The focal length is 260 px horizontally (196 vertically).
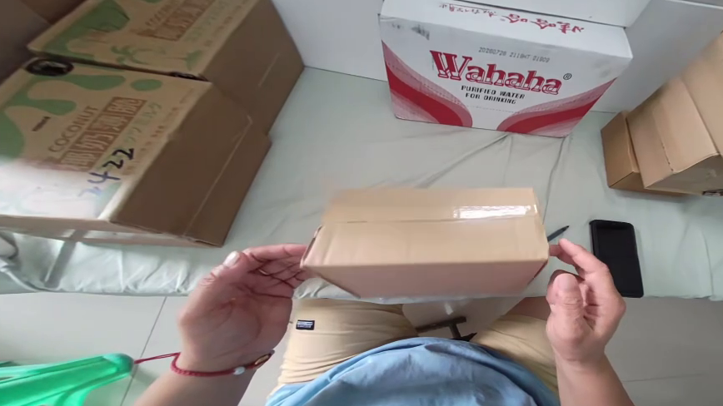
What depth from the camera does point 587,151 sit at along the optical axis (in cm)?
41.8

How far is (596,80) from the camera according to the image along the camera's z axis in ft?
1.045

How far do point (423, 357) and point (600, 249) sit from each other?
344mm

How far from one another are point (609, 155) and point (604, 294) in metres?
0.424

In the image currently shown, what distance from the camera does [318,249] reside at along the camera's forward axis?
250mm

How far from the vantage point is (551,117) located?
1.354 ft

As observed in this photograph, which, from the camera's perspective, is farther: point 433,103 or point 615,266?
point 433,103

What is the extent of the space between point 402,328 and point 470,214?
0.354 metres

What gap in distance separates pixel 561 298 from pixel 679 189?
0.383m

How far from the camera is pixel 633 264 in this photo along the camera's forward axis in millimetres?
280

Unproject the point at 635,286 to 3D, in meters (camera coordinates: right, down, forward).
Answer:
(0.398, 0.163, 0.264)

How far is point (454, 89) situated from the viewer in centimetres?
42.6

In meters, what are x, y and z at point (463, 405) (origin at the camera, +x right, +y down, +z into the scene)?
(0.089, 0.269, 0.217)

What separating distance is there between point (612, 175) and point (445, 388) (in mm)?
514

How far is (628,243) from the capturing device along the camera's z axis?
0.298 metres

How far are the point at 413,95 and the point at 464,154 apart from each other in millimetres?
143

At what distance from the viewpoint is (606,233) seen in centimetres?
31.7

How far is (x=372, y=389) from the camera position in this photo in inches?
10.98

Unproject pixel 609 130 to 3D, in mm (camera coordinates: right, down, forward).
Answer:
(462, -202, 406)
